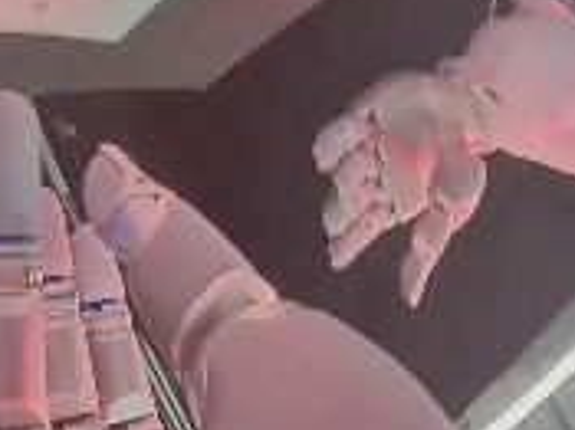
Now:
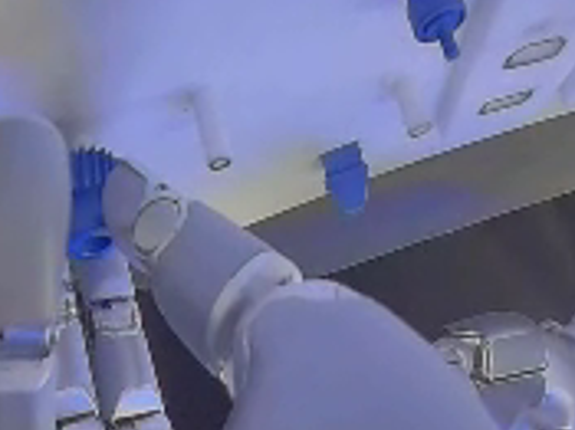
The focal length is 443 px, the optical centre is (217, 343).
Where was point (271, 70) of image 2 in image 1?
out of view
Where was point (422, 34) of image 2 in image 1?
out of view
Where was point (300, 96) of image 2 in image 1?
out of view
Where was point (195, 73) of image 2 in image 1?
out of view
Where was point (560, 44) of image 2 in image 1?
out of view
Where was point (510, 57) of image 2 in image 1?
out of view
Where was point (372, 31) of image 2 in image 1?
out of view
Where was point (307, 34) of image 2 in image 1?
out of view
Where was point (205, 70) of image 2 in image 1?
out of view
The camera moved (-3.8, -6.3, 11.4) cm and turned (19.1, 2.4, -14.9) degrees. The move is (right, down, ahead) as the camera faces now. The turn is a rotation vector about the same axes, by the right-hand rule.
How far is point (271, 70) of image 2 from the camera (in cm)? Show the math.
In image 1: out of view, so can't triangulate
Depth ≈ 12.3 cm
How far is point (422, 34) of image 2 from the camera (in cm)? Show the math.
In image 1: out of view, so can't triangulate
Depth ≈ 9.1 cm
